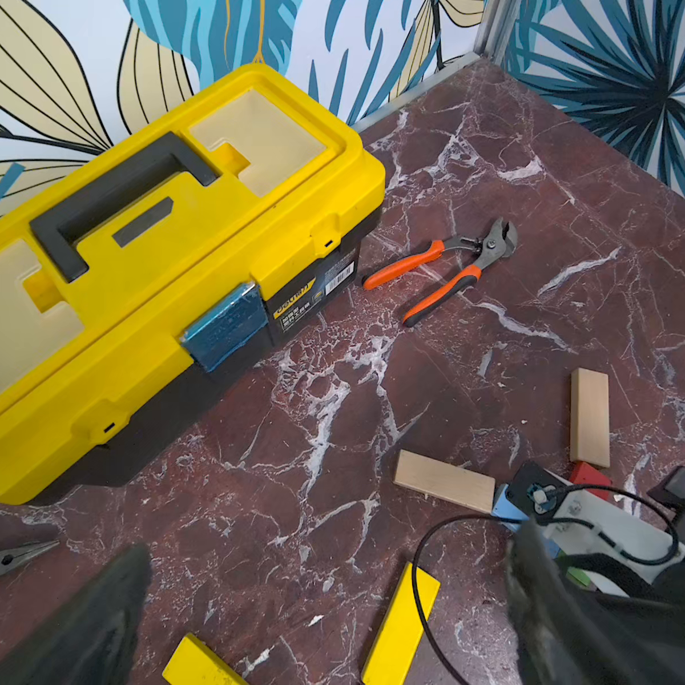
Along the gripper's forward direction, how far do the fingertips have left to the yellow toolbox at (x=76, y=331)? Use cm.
Approx. 16 cm.
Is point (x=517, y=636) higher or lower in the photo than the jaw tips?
Lower.
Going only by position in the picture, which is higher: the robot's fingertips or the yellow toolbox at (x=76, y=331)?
The yellow toolbox at (x=76, y=331).
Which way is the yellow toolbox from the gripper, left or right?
Left.
